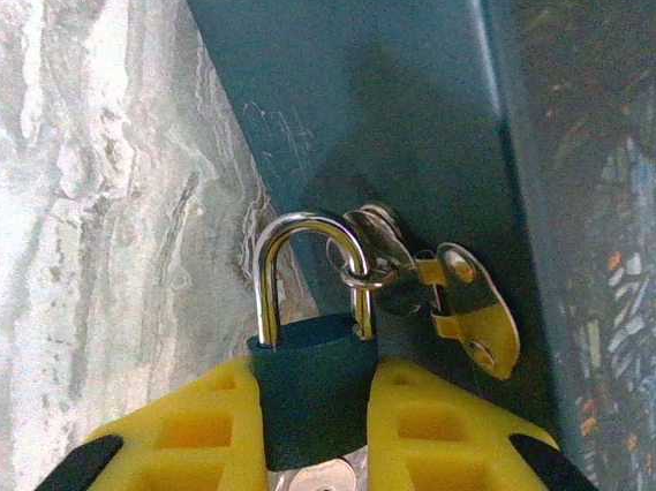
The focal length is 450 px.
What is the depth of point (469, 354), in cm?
7.1
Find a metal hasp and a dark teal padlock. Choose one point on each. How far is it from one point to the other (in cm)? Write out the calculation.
Metal hasp: at (470, 312), depth ≈ 6.6 cm
Dark teal padlock: at (314, 364), depth ≈ 7.8 cm
Offset across the image ≈ 2.6 cm
Depth offset = 7.8 - 6.6 = 1.2 cm
Total distance = sqrt(offset across the image^2 + depth offset^2) = sqrt(2.6^2 + 1.2^2) = 2.9 cm
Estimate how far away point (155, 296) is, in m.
0.104
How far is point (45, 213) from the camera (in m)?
0.089
